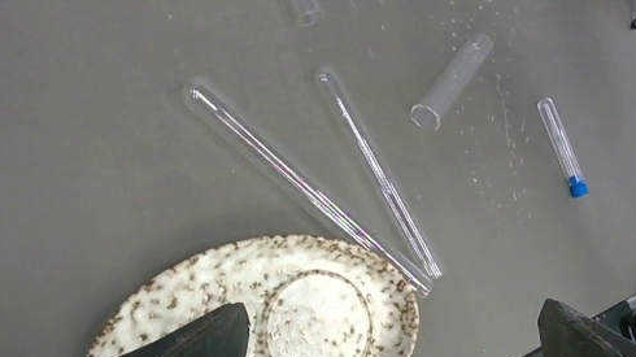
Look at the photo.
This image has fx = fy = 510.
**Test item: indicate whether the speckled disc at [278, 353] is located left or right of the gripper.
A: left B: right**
A: left

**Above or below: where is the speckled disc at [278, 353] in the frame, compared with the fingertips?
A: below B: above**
A: below

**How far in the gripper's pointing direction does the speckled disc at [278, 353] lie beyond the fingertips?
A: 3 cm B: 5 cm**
B: 5 cm

